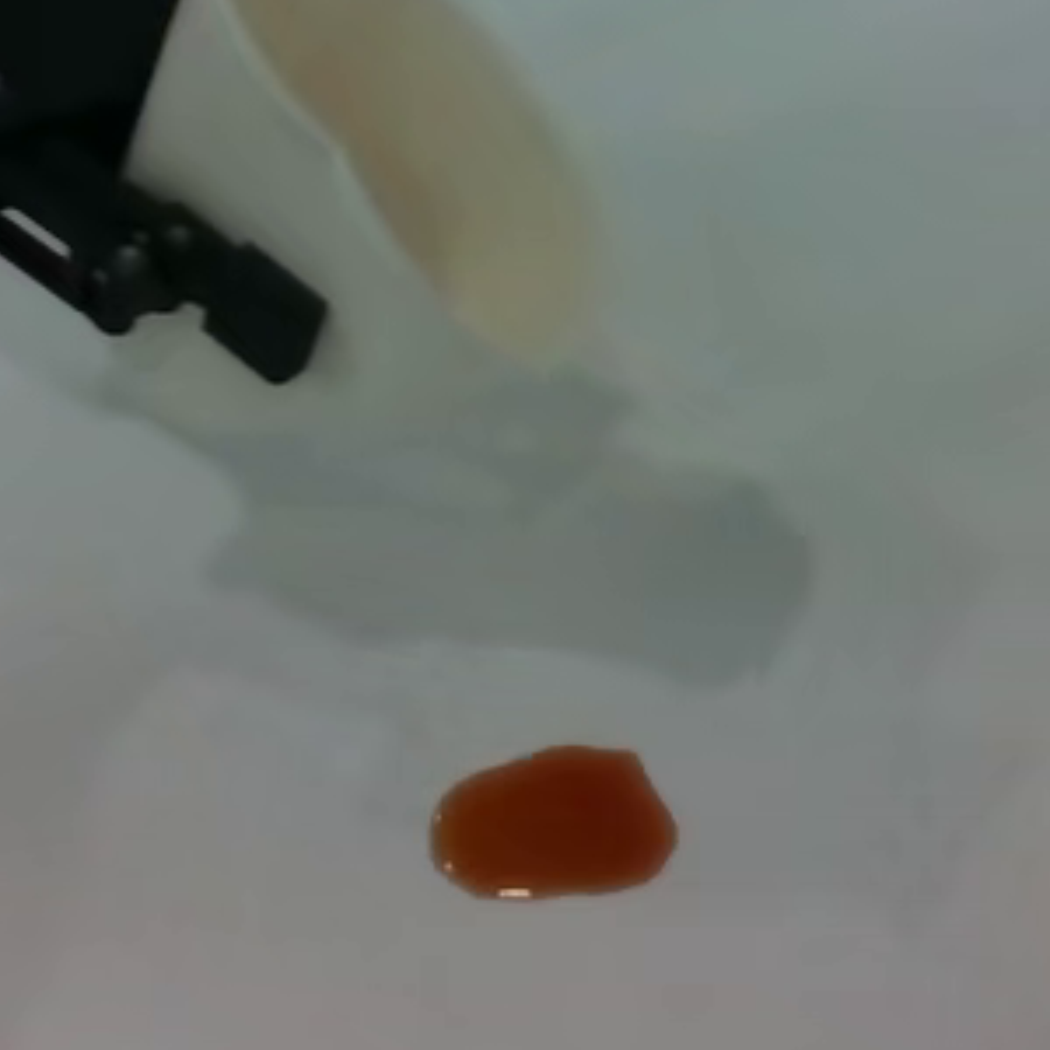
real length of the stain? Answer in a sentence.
From one end to the other, the stain is roughly 1.7 inches.

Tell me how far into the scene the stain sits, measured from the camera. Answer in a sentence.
Relative to the camera, the stain sits at a depth of 14.7 inches.

